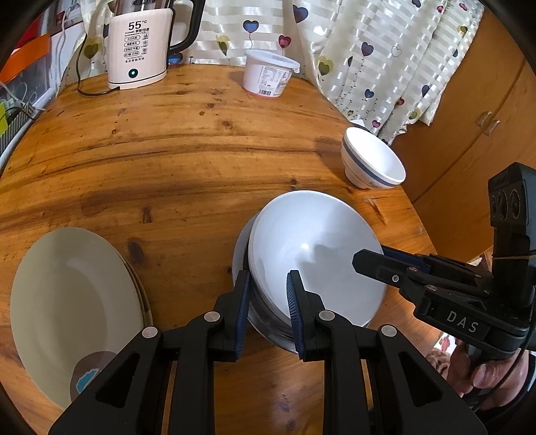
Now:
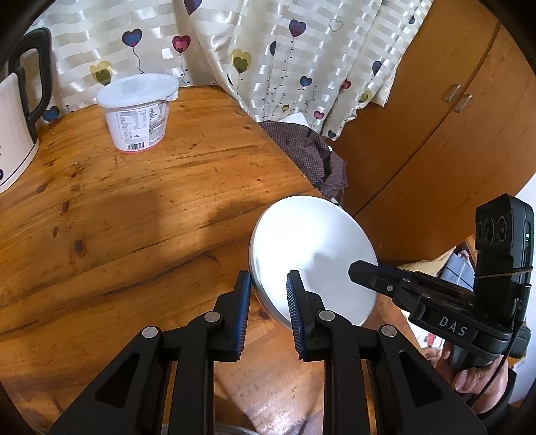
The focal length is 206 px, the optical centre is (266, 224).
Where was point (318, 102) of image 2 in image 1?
[377, 113]
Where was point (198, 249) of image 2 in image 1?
[311, 148]
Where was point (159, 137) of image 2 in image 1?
[279, 94]
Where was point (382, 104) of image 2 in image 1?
[428, 123]
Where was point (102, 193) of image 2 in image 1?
[242, 107]
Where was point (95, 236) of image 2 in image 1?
[240, 123]
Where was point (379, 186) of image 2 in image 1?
[418, 193]
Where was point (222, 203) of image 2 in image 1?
[323, 136]
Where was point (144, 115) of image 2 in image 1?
[279, 74]
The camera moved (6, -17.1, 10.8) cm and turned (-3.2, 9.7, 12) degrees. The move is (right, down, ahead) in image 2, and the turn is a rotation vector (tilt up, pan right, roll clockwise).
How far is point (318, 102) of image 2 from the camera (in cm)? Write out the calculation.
Match in image 1: (377, 113)
Lens distortion: too large to triangulate
Depth by eye ~ 68.9 cm
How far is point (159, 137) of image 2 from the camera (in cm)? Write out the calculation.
Match in image 1: (279, 94)
Lens distortion: too large to triangulate
Depth by eye ~ 25.3 cm
